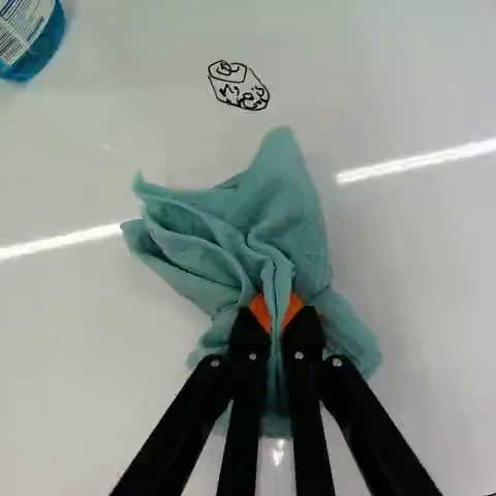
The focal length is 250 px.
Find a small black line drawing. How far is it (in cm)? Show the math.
Pixel: (239, 86)
Endpoints: (208, 78), (269, 92)
Size in pixels = sqrt((269 - 208)^2 + (92 - 78)^2) = 63 px
Actual size: about 6.6 cm
Distance = focal length * actual size / size in pixels = 250 * 6.6 / 63 = 26.2 cm
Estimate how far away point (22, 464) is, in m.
0.206
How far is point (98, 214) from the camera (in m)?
0.239
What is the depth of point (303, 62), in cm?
24.9
